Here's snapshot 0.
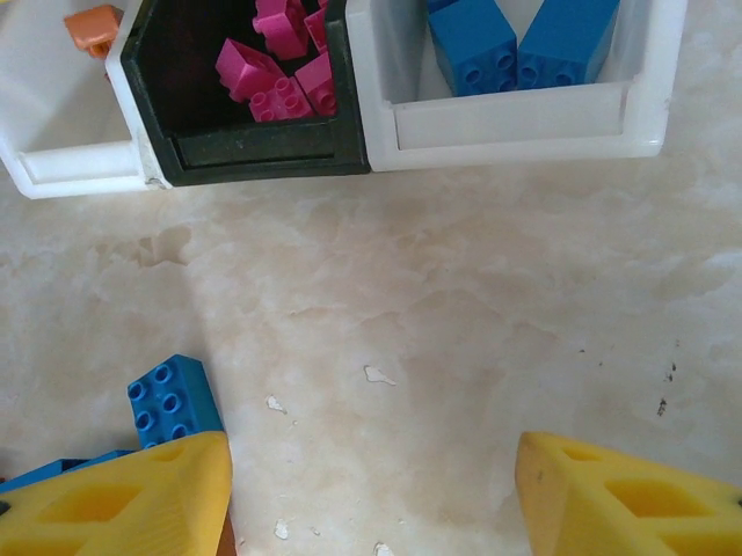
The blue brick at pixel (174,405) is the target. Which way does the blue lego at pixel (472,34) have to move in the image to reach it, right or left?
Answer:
left
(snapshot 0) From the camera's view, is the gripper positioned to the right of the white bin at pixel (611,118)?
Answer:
no
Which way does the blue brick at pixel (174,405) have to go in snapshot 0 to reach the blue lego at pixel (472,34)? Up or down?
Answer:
up
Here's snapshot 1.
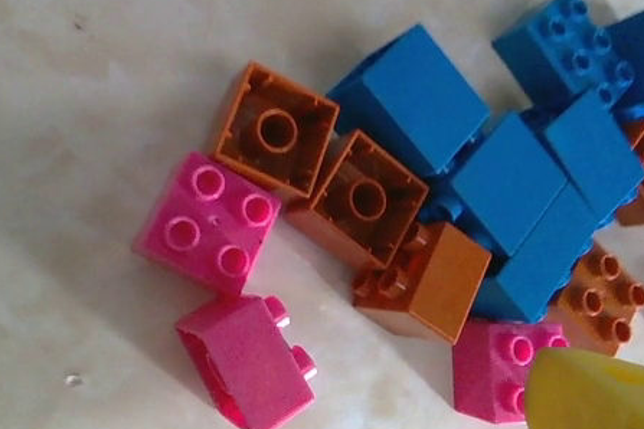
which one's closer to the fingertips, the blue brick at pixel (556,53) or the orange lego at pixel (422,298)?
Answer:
orange lego
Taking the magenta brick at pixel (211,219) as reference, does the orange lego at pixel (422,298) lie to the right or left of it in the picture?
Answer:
right
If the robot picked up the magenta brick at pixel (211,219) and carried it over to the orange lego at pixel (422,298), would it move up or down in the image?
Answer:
down
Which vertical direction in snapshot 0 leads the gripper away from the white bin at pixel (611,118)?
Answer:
down
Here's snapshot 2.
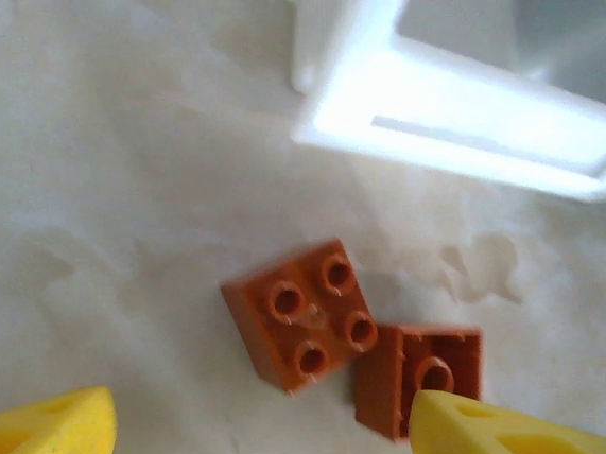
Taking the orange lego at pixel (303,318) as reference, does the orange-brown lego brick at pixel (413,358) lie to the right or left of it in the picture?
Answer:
right
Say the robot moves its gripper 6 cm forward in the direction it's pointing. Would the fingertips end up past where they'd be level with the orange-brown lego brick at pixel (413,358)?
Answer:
yes
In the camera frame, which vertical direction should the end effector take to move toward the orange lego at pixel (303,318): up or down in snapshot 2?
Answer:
up
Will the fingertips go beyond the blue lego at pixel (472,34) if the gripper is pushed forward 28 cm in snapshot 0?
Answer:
yes
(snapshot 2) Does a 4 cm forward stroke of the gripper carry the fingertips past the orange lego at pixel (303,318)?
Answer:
yes
